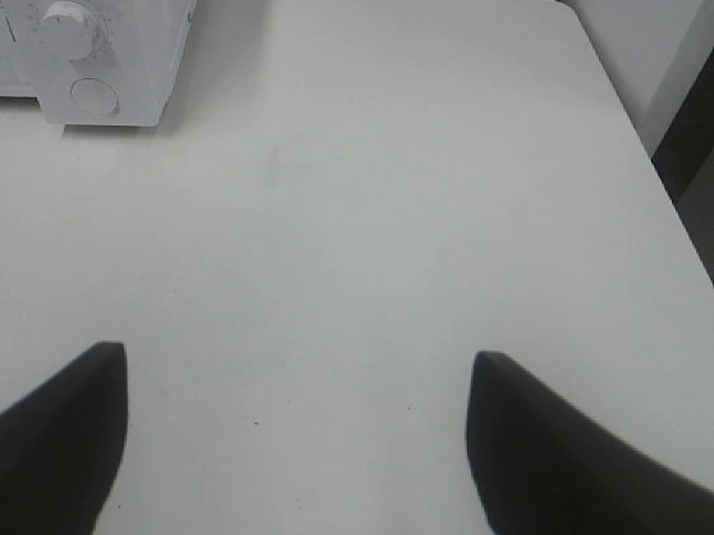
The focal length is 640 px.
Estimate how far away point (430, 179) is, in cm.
49.8
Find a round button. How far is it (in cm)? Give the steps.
Pixel: (92, 94)
Edge pixels: (72, 96), (117, 96)
Apparent span = 117 - 72 = 45 px
Physical span ~ 3.5 cm
Depth = focal length * physical span / apparent span = 640 * 3.5 / 45 = 49.8 cm
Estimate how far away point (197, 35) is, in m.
0.64
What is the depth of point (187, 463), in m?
0.35
